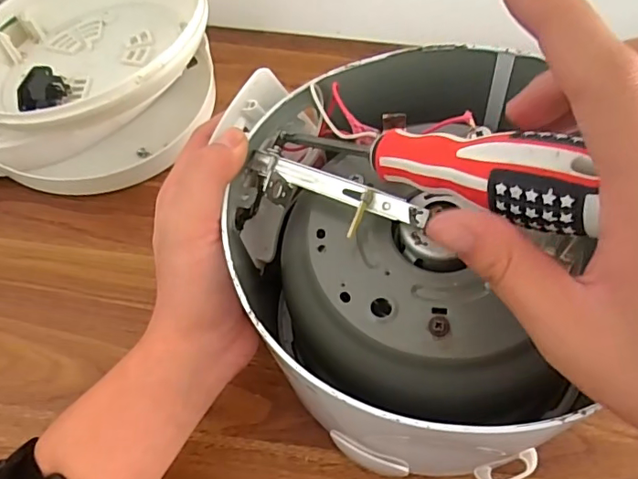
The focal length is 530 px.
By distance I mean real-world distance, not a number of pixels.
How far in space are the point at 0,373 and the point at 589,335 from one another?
1.188 ft

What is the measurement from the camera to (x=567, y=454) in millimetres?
332

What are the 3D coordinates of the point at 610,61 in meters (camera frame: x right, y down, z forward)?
(0.080, -0.049, 0.146)

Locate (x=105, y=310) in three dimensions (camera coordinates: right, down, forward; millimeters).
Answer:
(-156, 52, 386)

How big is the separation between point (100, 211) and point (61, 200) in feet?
0.11

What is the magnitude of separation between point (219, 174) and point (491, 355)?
150mm

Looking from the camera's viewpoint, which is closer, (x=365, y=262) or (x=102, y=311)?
(x=365, y=262)

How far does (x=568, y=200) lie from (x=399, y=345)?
99 mm

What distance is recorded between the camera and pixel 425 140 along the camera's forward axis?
22.9 centimetres

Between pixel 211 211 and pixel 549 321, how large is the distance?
15.6 centimetres

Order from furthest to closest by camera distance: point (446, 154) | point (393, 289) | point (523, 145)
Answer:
point (393, 289), point (446, 154), point (523, 145)

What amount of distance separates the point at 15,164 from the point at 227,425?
0.26 meters

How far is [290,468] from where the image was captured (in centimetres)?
33.1

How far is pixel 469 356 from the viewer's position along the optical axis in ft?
0.76

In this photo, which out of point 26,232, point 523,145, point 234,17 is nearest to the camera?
point 523,145

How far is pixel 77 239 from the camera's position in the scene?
1.355 ft

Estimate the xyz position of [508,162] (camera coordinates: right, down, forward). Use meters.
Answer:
(0.069, -0.028, 0.193)

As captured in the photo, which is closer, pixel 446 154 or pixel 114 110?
pixel 446 154

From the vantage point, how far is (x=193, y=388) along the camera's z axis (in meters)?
0.27

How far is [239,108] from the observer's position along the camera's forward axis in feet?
0.98

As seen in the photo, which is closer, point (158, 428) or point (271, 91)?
point (158, 428)

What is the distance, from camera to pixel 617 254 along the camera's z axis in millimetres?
157

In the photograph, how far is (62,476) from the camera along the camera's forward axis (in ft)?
0.81
